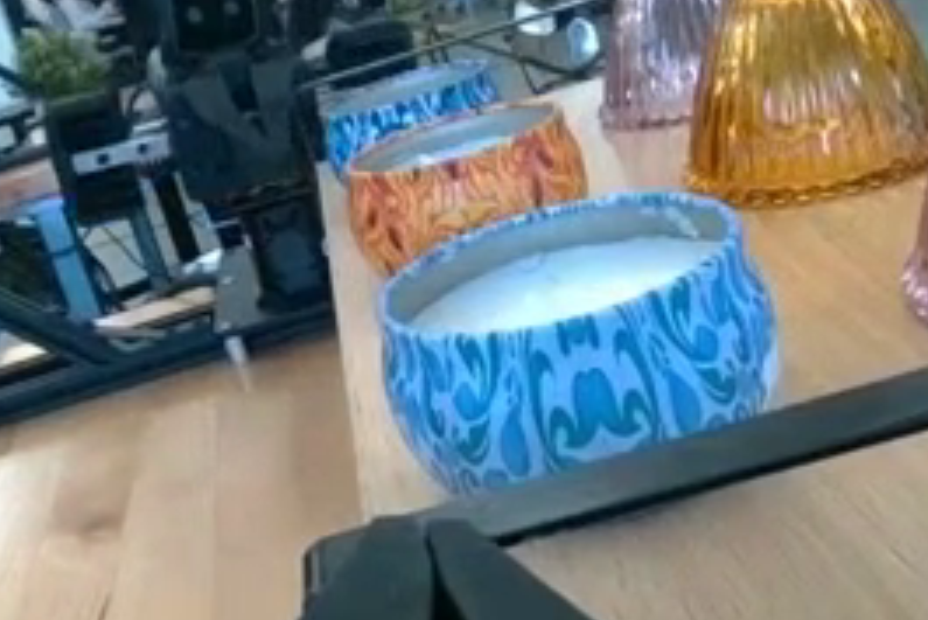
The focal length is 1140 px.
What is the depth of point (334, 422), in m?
0.61
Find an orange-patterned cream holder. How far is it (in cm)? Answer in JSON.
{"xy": [488, 166], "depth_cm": 27.2}
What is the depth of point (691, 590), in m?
0.15
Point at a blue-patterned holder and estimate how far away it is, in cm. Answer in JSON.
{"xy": [527, 401], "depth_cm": 15.9}
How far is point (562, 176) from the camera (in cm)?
27.9
